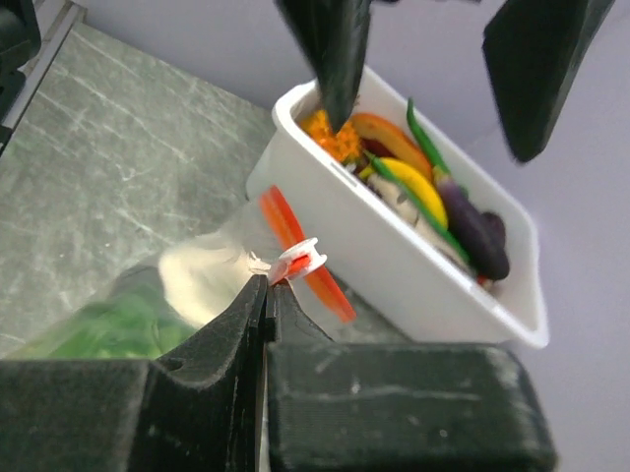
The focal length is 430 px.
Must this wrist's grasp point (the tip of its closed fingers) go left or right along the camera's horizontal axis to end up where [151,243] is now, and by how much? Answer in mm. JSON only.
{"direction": "left", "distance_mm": 160}

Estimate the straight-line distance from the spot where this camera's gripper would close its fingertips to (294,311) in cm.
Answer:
4.2

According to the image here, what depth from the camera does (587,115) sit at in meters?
0.705

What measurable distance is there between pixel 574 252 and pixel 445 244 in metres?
0.205

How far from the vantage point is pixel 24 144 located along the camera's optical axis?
16.57 inches

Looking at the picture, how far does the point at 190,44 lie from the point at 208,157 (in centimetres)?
20.7

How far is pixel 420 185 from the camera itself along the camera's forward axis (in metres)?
0.658

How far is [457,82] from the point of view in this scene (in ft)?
2.497

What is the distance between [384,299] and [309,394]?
54.7cm

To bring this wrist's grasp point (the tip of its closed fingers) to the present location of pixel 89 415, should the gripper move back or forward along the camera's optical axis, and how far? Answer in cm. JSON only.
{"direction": "back", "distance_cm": 11.8}

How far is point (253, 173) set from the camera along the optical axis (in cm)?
54.3

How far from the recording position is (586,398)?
0.578 metres

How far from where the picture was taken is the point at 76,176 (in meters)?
0.436

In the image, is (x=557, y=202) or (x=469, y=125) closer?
(x=557, y=202)

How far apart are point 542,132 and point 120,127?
48.7 centimetres

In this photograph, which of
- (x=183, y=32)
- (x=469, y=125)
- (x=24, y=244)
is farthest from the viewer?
(x=469, y=125)

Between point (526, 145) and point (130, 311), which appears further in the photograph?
point (130, 311)

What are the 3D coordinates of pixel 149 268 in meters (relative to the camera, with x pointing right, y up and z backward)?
(-0.167, -0.033, -0.418)

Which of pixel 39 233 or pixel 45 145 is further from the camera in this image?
pixel 45 145

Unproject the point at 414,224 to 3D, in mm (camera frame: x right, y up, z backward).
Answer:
(136, 16, -598)

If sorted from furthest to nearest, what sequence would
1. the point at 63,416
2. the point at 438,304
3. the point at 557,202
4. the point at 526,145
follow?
the point at 557,202
the point at 438,304
the point at 526,145
the point at 63,416

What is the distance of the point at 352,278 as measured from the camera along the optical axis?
1.869 feet

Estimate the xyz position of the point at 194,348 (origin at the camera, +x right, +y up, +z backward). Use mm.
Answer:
(-25, -23, -85)

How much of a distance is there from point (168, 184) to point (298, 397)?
1.675 ft

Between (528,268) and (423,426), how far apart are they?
66.6 centimetres

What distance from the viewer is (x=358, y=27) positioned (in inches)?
5.30

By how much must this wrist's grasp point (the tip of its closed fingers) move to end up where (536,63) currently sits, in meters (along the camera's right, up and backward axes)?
(0.100, 0.084, -0.018)
